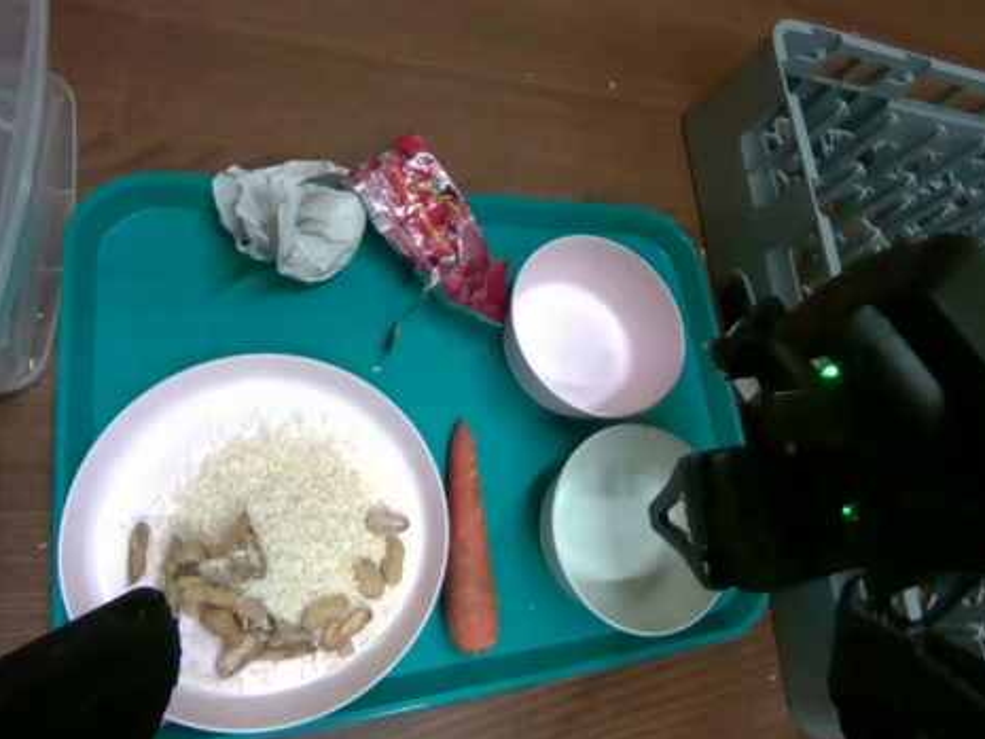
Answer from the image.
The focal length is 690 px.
Question: distance from fingertips to the teal tray at (176, 305) (cm)? Leave out the unit.
Answer: 34.9

Question: How far does the white tissue at (295, 221) sit from the gripper fingertips (cm)? Leave out the unit.
Answer: 34.2

Question: Find the depth of the white plate at (238, 390). Give it in cm. Leave out the unit.
Answer: 36.8

